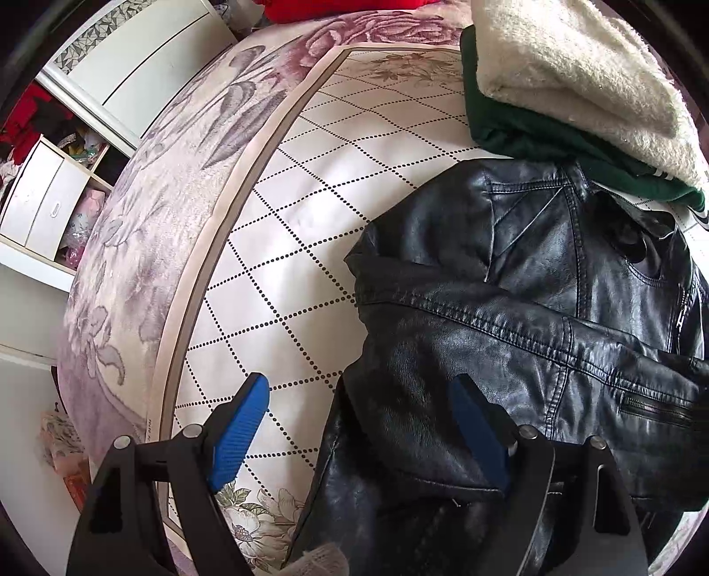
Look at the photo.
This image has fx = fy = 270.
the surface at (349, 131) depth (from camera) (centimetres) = 25
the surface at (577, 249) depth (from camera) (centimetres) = 17
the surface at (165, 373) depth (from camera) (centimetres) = 24
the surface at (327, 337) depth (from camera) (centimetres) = 20
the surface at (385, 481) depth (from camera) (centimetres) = 16
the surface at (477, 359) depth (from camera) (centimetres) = 15
